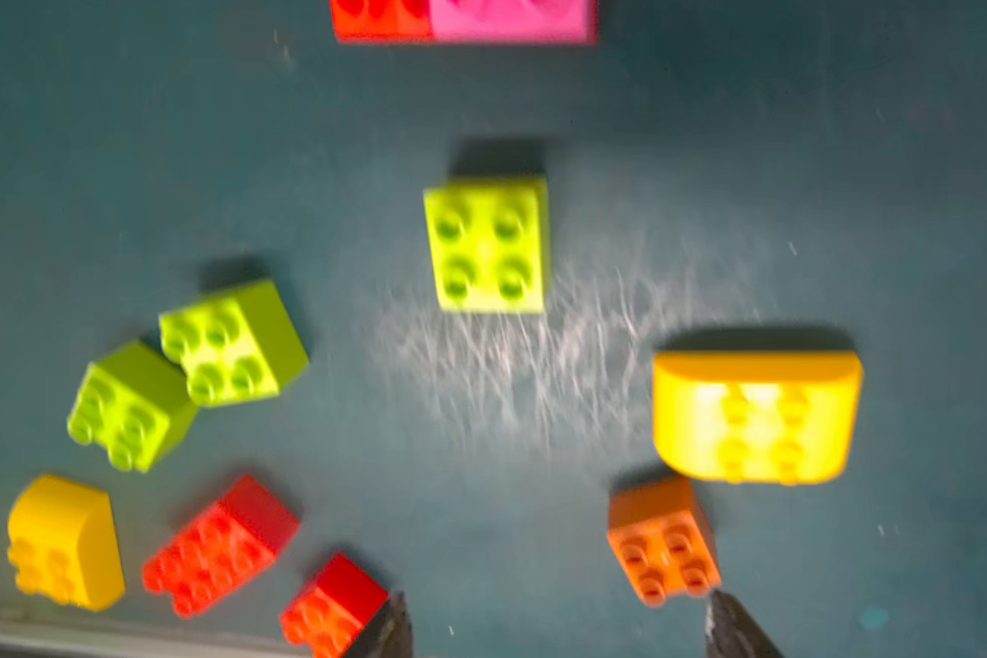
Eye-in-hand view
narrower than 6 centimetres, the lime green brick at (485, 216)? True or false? True.
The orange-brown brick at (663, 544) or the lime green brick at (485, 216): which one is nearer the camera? The lime green brick.
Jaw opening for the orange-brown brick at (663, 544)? 3.4 centimetres.
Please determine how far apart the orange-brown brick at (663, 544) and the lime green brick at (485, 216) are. 12.3 centimetres.
